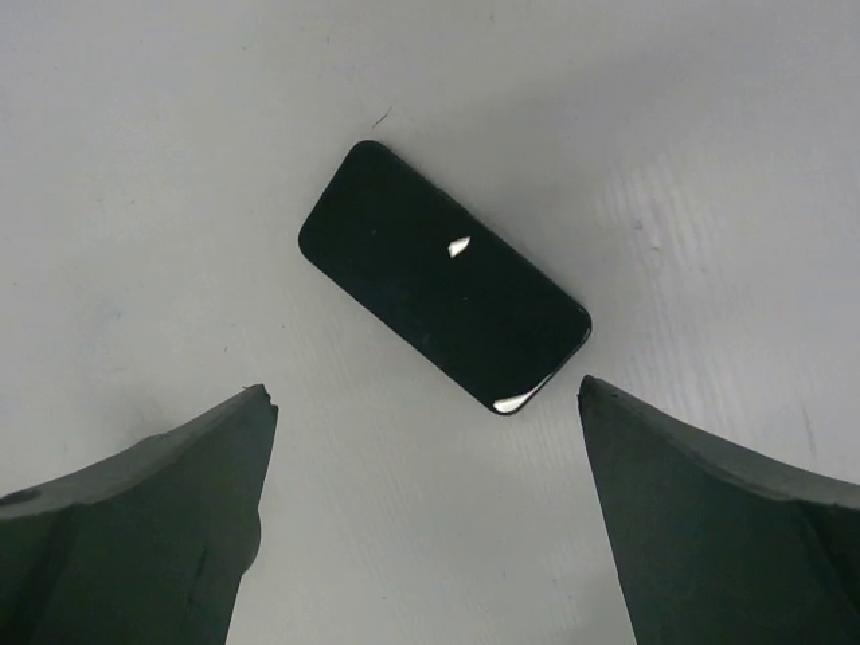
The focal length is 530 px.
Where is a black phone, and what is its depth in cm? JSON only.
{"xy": [395, 242], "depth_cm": 26.6}
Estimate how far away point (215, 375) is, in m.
0.321
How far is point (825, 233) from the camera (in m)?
0.222
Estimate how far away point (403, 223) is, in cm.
26.2
